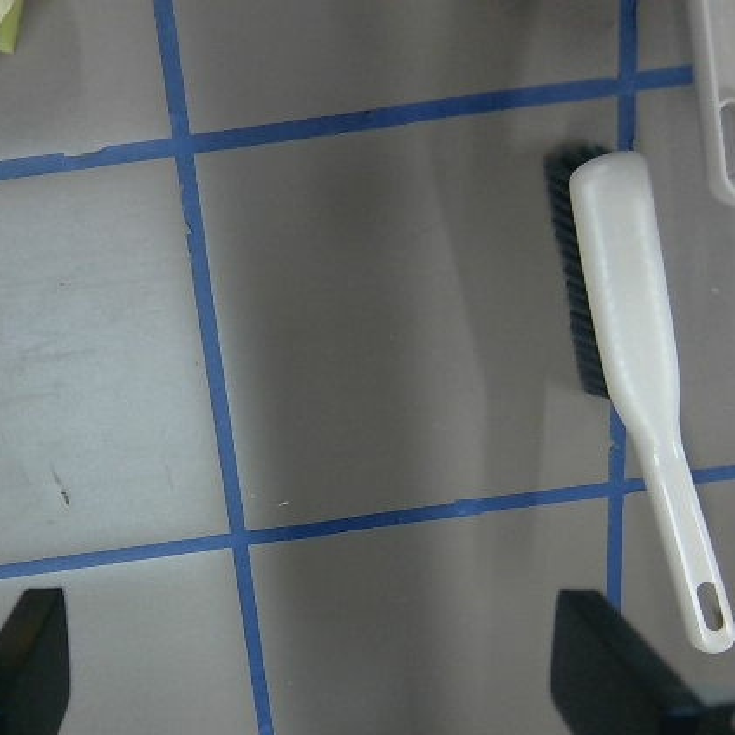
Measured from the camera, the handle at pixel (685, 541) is 438 millimetres away.
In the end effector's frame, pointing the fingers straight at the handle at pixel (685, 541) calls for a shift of 217 millimetres right and 87 millimetres down.
